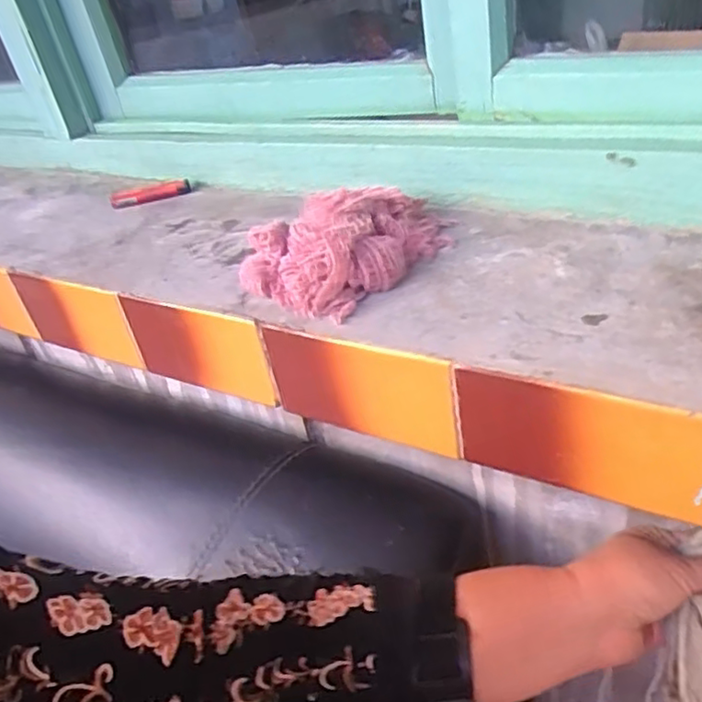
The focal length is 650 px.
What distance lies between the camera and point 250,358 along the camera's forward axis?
491 mm

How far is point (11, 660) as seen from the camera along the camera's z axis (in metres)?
0.243

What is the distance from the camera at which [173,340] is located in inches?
21.54

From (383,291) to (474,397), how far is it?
121 millimetres

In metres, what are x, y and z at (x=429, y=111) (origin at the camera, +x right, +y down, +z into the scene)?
(0.078, -0.231, 0.642)

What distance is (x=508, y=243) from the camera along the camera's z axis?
494 mm

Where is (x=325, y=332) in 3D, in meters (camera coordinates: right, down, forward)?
(-0.016, -0.012, 0.438)

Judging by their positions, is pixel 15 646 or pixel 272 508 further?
pixel 272 508

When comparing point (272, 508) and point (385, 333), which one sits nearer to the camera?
point (385, 333)

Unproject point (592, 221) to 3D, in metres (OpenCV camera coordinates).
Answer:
(0.187, -0.100, 0.493)

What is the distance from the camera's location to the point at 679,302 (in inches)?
15.10

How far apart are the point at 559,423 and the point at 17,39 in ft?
2.727

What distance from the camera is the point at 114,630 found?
0.286 metres

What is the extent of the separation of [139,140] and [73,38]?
0.477 feet

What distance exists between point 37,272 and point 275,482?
0.305 m

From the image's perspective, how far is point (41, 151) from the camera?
910mm

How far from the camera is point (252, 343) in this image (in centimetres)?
48.0

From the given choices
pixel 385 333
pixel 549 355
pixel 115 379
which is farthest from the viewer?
pixel 115 379

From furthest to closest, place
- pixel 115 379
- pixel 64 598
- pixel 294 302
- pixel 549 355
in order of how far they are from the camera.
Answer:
pixel 115 379, pixel 294 302, pixel 549 355, pixel 64 598

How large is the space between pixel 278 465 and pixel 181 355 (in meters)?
0.119

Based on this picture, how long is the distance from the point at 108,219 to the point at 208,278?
237mm

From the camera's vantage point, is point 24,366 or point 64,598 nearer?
point 64,598

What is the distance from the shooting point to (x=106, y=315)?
1.927ft
